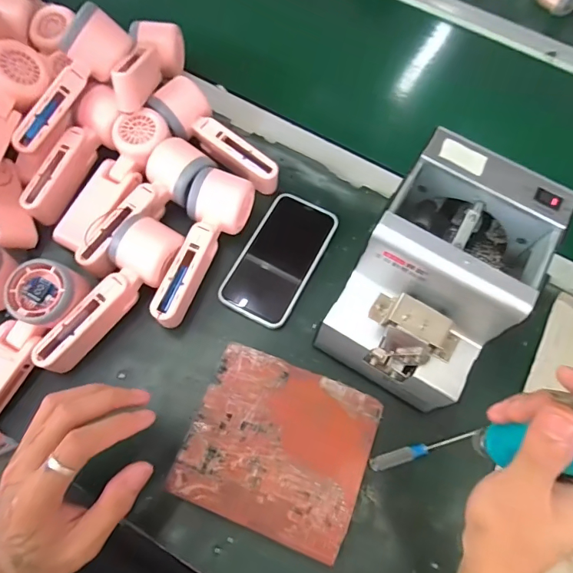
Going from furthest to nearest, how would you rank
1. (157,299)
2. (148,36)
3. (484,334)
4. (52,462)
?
1. (148,36)
2. (157,299)
3. (484,334)
4. (52,462)

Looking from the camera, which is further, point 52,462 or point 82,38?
point 82,38

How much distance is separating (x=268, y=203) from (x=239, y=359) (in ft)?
0.617

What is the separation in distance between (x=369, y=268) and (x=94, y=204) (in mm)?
289

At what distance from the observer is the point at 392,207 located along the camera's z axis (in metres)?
0.332

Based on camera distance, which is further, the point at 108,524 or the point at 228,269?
the point at 228,269

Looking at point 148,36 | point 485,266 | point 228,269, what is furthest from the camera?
point 148,36

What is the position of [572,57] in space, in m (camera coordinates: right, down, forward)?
(0.412, -0.329, 0.627)

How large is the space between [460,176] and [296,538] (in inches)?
12.19

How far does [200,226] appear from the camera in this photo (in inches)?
16.87

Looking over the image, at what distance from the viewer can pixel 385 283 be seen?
0.367 m

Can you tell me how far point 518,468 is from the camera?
0.248m

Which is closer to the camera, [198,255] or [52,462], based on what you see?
[52,462]

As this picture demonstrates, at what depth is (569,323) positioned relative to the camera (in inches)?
17.76

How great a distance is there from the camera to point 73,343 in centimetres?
38.6

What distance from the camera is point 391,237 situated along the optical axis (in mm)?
322

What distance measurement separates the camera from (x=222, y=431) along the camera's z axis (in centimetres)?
36.0

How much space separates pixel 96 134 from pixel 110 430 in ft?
1.091

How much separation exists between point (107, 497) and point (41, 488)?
0.042 metres

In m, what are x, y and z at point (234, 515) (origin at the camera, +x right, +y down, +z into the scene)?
(-0.040, 0.176, 0.337)

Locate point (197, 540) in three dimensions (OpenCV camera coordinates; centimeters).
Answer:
(-7.4, 21.1, 36.3)

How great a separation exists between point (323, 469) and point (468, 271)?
0.634ft

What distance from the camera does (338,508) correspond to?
34.2 cm
